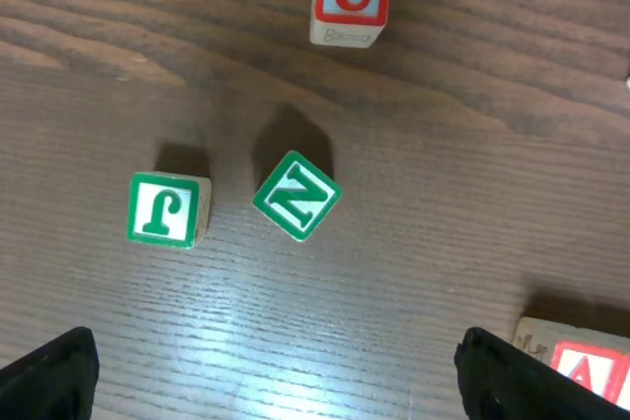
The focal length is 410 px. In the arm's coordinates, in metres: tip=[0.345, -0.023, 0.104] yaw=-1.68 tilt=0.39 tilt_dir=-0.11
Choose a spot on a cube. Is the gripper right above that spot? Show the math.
Cube: pixel (350, 0)
Where the gripper would land: (271, 259)
Offset right in the picture ≈ 0.032 m
Offset up in the picture ≈ 0.114 m
Picture right, in the arm's axes = (cos(yaw), sin(yaw)) = (cos(-1.68), sin(-1.68)) = (-0.109, -0.994)
Picture up, in the arm's axes = (-sin(yaw), cos(yaw)) = (0.994, -0.109)
Move = offset right × picture right + offset up × picture up = 0.032 × (-0.109, -0.994) + 0.114 × (0.994, -0.109) = (0.110, -0.044) m
New position = tip + move = (0.345, -0.023) + (0.110, -0.044) = (0.455, -0.067) m
Distance to move = √(0.110² + (-0.044)²) = 0.118 m
Lined up (within 0.02 m)? 0.118 ≥ 0.02, so no
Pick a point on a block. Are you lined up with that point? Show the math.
Block: pixel (168, 207)
Where the gripper would land: (271, 259)
Offset right in the picture ≈ -0.044 m
Offset up in the picture ≈ 0.027 m
Picture right, in the arm's axes = (cos(yaw), sin(yaw)) = (cos(-1.68), sin(-1.68)) = (-0.109, -0.994)
Picture up, in the arm's axes = (-sin(yaw), cos(yaw)) = (0.994, -0.109)
Move = offset right × picture right + offset up × picture up = -0.044 × (-0.109, -0.994) + 0.027 × (0.994, -0.109) = (0.032, 0.041) m
New position = tip + move = (0.345, -0.023) + (0.032, 0.041) = (0.377, 0.018) m
Distance to move = √(0.032² + 0.041²) = 0.052 m
Lined up (within 0.02 m)? 0.052 ≥ 0.02, so no
